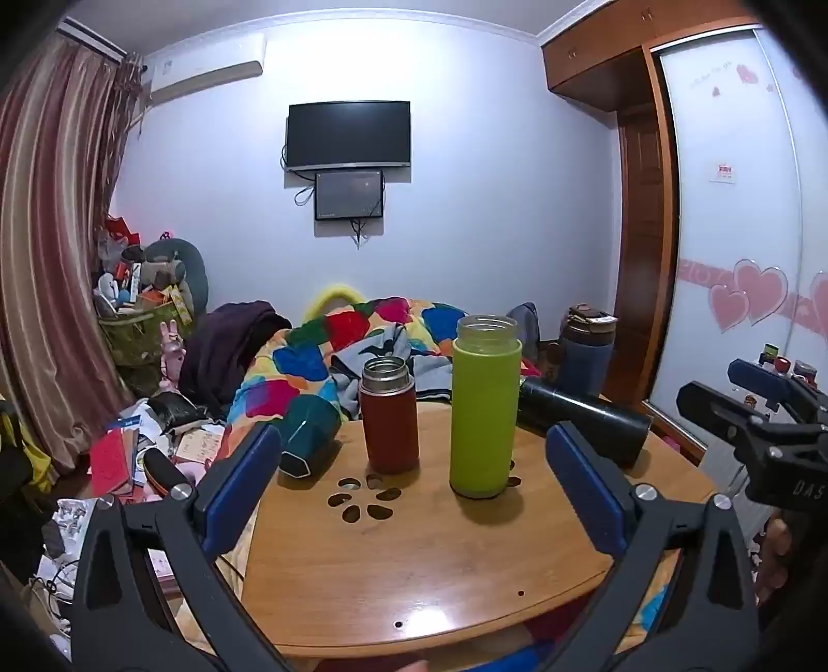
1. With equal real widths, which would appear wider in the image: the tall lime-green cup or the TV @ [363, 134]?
the tall lime-green cup
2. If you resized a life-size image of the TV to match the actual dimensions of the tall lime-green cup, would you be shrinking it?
yes
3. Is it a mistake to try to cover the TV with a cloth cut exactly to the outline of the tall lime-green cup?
yes
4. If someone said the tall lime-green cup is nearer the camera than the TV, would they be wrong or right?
right
